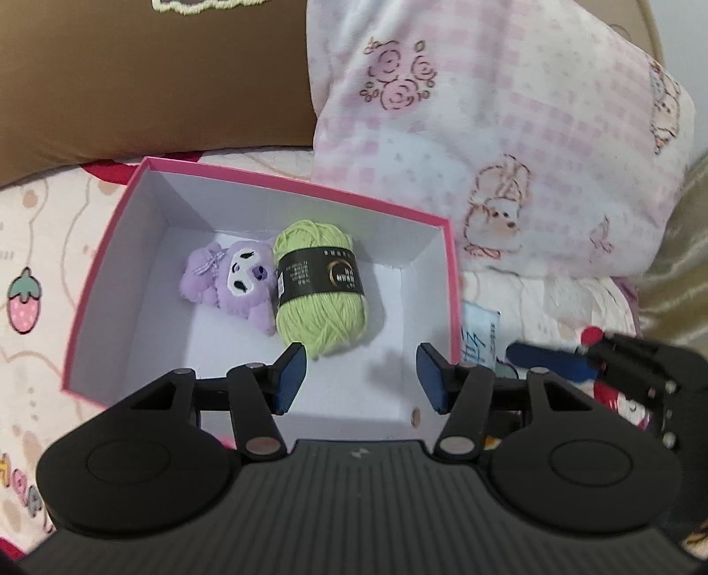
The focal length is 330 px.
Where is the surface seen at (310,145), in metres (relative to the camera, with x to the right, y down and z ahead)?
(-0.060, -0.162, 0.395)

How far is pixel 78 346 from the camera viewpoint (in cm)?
16.7

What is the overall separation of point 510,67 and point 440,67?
8.5 centimetres

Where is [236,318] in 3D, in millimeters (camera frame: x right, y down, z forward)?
(-120, 45, 307)

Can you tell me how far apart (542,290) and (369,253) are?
0.275m

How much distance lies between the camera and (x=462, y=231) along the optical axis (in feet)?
1.176

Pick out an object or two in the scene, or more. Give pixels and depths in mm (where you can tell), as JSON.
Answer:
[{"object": "small blue-white packet", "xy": [480, 336], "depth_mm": 356}, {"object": "printed bedsheet", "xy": [40, 266]}, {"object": "purple plush toy", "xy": [230, 279], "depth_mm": 285}, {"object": "pink box", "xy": [454, 283], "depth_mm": 271}, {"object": "green yarn ball", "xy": [321, 290], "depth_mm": 269}]

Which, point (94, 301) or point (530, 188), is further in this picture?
point (530, 188)

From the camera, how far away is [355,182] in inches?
12.31

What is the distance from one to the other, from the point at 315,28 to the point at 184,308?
300 mm

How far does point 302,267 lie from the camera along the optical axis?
0.275 m

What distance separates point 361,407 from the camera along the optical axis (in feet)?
1.011

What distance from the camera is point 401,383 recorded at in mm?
327

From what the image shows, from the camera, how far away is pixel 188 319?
11.50 inches

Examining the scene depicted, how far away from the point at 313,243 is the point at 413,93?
0.557 ft

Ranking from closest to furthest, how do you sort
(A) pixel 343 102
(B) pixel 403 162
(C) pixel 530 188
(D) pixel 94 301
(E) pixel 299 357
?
(E) pixel 299 357, (D) pixel 94 301, (A) pixel 343 102, (B) pixel 403 162, (C) pixel 530 188

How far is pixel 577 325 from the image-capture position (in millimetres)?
424

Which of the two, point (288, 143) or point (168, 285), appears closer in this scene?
point (168, 285)
